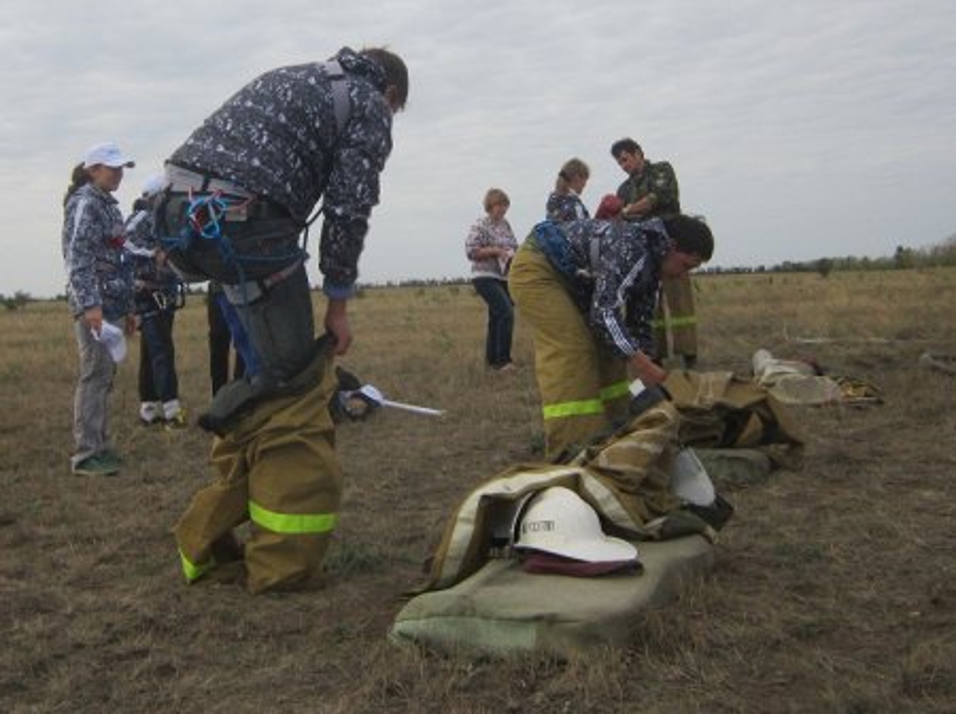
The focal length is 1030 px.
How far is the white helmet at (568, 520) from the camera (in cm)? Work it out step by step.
Edge pixels: (519, 527), (637, 550)
Physical size ≈ 38.4 cm
Size in pixels = √((637 − 519)² + (550 − 527)²) = 120 px
Depth = focal length × physical size / size in pixels = 1030 × 38.4 / 120 = 329.6 cm
